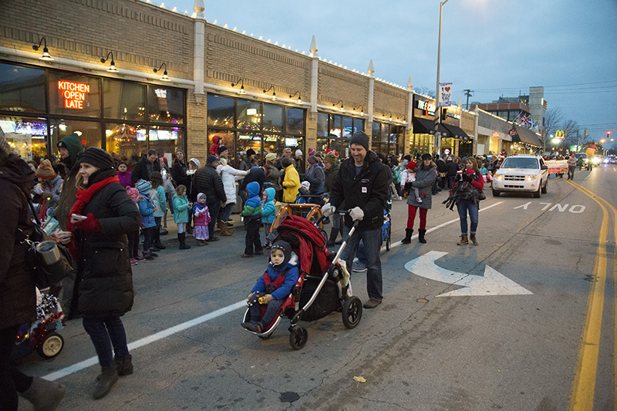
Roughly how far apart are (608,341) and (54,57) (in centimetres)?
1364

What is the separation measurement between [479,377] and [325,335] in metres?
1.60

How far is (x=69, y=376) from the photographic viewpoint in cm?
374

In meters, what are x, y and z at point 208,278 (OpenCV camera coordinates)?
(-1.60, 1.17, 6.75)

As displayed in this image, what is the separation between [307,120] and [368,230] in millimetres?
16910

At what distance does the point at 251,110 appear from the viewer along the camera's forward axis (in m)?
18.4

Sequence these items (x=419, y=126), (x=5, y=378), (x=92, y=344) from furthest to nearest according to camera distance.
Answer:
(x=419, y=126)
(x=92, y=344)
(x=5, y=378)

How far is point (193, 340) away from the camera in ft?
14.8

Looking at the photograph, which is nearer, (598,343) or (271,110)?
(598,343)

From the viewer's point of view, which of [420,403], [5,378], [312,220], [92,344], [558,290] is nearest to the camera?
[5,378]

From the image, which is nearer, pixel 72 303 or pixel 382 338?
pixel 72 303

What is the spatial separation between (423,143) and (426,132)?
330cm

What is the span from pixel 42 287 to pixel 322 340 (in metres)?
2.73

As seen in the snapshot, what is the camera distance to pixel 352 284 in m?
6.46

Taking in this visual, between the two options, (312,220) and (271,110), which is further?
(271,110)

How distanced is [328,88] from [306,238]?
19487 mm

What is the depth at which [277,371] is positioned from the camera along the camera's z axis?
3861 millimetres

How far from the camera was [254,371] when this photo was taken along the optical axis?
12.7ft

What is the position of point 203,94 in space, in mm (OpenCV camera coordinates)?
(-3889, -4133, 15734)

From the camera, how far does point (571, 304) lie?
18.6ft

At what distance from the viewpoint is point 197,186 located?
9570 mm

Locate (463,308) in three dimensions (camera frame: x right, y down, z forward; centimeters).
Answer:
(203, 134, 552)

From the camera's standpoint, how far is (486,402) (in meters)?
3.39
